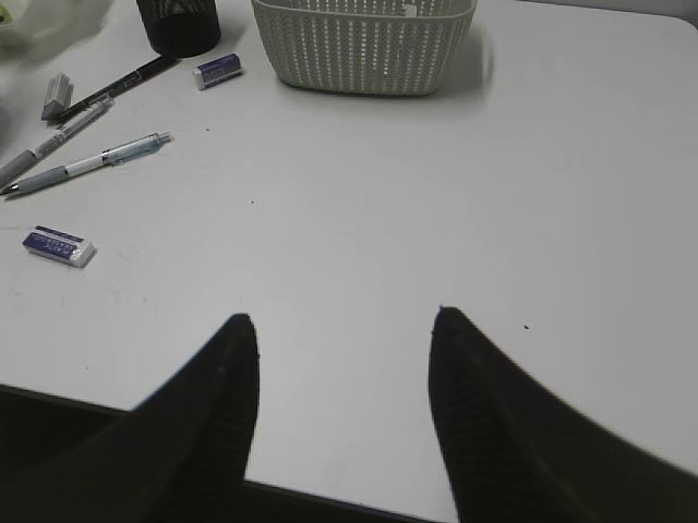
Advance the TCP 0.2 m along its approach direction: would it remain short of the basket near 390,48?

yes

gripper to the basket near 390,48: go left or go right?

right

